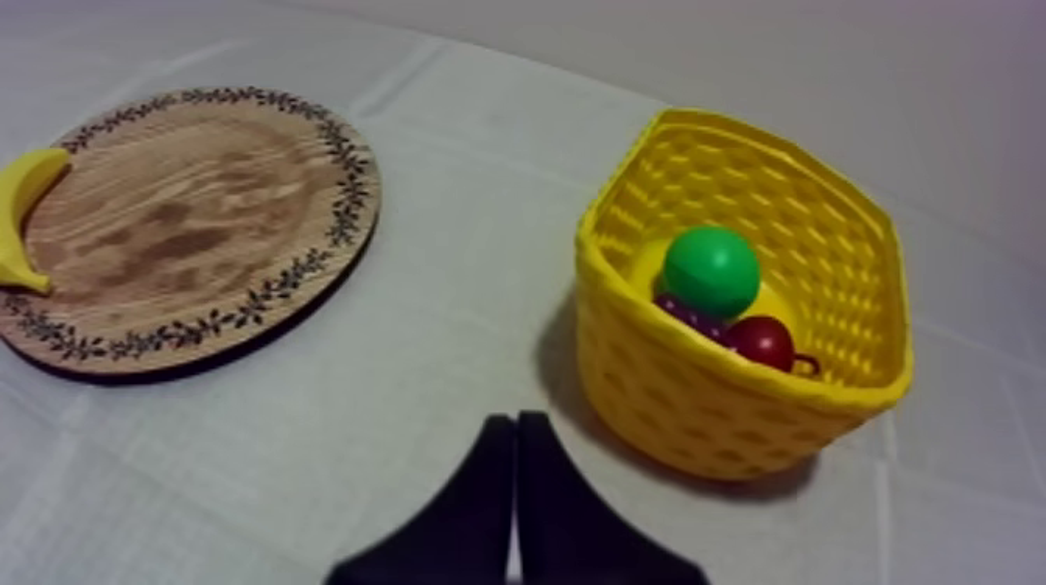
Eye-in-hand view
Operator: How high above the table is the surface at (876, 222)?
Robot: 9.4 cm
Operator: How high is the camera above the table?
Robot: 26.7 cm
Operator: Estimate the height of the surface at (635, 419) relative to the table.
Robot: 2.8 cm
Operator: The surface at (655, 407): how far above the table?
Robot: 4.7 cm
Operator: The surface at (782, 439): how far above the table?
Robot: 6.5 cm
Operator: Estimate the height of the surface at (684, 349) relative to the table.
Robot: 9.4 cm
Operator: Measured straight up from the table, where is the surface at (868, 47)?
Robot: 14.2 cm
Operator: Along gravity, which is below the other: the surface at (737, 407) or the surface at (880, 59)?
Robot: The surface at (737, 407)
